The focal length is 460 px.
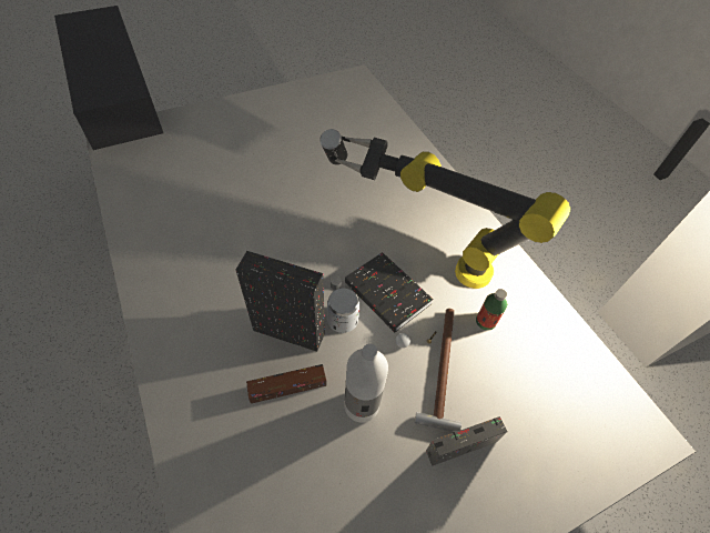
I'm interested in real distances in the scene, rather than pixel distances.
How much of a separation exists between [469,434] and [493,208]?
0.556m

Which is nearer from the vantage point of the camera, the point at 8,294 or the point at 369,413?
the point at 369,413

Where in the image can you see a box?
(286, 383)

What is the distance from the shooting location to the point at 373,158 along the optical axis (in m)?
1.387

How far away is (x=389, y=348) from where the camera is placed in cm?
125.1

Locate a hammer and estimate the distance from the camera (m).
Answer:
(442, 383), 1.171 m

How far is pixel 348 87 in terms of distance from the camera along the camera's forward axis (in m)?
1.964

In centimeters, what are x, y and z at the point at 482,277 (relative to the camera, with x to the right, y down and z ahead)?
(37.7, 3.1, 136.1)

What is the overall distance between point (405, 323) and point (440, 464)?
0.379 metres

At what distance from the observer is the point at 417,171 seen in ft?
4.332

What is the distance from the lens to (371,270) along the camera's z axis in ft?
4.492

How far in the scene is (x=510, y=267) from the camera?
56.34 inches

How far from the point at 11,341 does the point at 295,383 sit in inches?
56.69

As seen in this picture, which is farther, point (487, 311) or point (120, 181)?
point (120, 181)

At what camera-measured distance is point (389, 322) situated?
4.162ft

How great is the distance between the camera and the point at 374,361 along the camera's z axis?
3.007ft

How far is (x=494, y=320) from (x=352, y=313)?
1.277 feet

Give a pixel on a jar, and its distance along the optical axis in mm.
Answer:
[343,310], 1194 mm

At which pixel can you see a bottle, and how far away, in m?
(365, 383), 0.938 m

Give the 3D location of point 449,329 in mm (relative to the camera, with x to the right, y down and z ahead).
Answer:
(261, 173, 1265)

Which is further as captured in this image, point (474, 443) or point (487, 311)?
point (487, 311)
